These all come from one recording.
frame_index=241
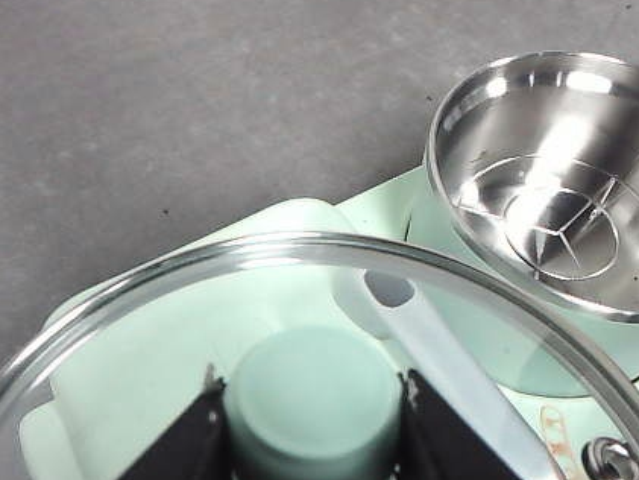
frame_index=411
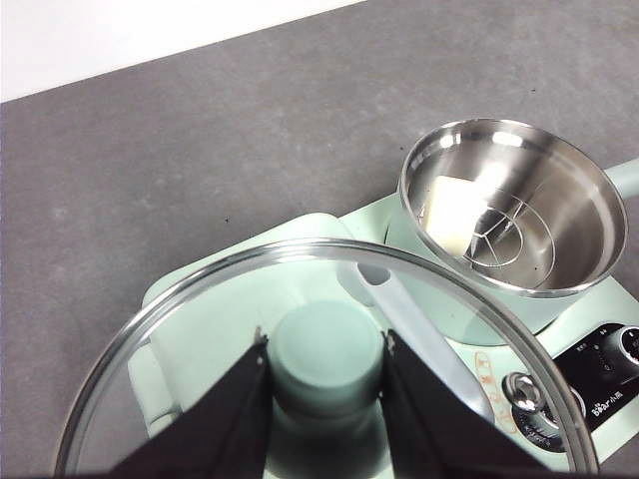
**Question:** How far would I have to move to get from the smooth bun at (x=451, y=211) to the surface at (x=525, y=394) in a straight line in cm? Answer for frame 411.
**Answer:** 13.9

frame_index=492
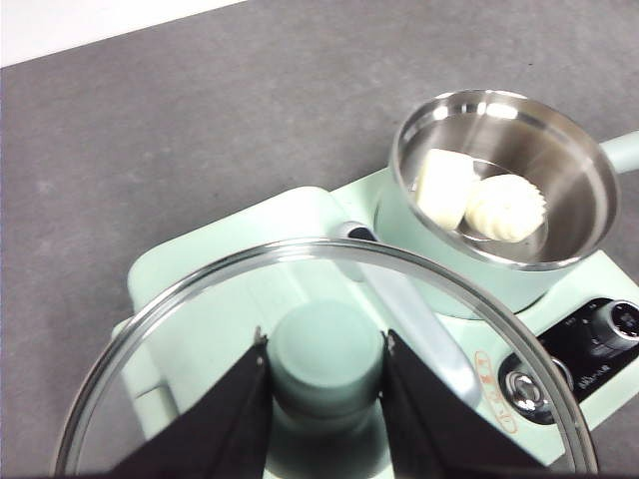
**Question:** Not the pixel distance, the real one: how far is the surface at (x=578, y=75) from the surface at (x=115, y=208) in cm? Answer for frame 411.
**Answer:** 63.0

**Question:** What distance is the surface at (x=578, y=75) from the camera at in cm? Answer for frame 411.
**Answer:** 64.3

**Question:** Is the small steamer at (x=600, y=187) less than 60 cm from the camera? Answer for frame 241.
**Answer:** Yes

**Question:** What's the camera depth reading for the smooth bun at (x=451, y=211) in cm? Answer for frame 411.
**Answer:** 34.4

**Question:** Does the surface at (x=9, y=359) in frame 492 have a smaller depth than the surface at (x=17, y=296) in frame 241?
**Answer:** Yes

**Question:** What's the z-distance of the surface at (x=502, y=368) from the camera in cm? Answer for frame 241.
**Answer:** 32.2

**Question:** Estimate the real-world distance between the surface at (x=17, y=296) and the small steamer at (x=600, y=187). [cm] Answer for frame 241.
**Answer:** 34.9

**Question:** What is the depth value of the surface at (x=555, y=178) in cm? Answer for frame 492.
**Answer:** 36.1

